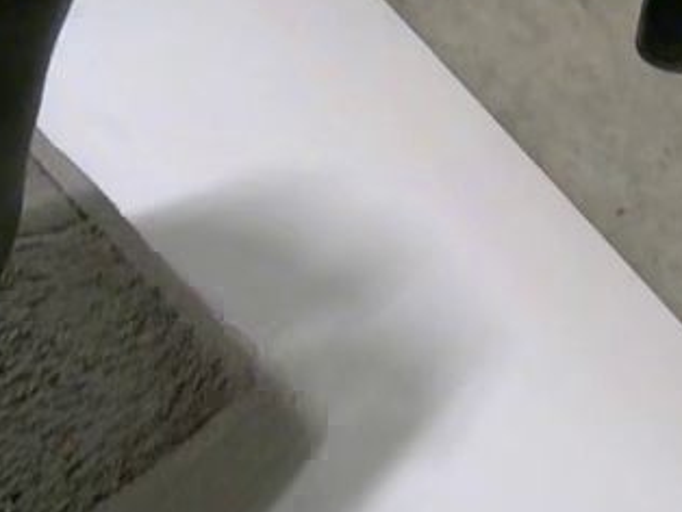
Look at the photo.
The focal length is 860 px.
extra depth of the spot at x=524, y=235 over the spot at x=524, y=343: 8 centimeters
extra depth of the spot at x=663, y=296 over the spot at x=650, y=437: 14 centimeters
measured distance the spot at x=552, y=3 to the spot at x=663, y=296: 19 centimeters
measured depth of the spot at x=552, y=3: 49 centimeters
